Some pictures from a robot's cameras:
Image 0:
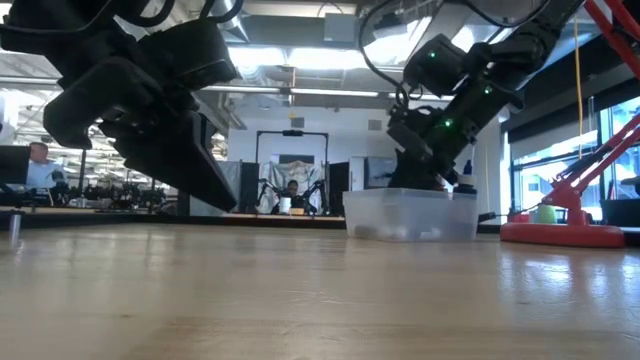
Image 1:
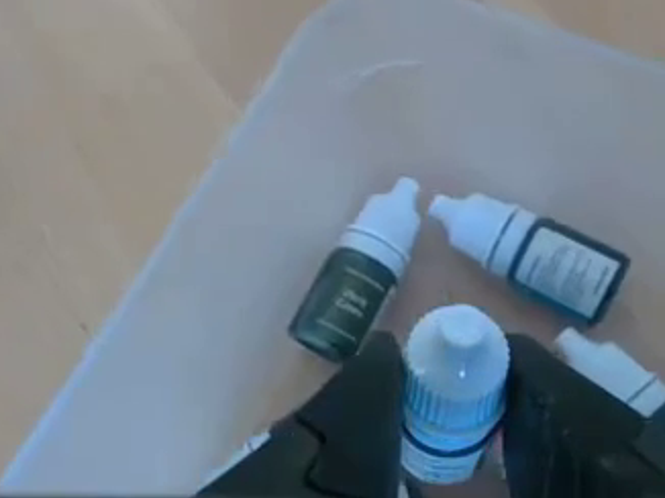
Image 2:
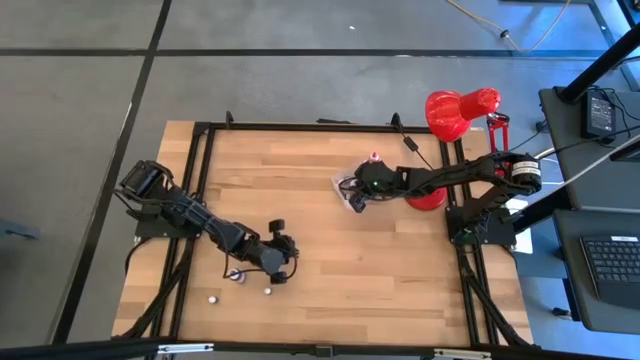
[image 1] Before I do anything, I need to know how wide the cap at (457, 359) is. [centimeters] Maybe 1.4 centimeters.
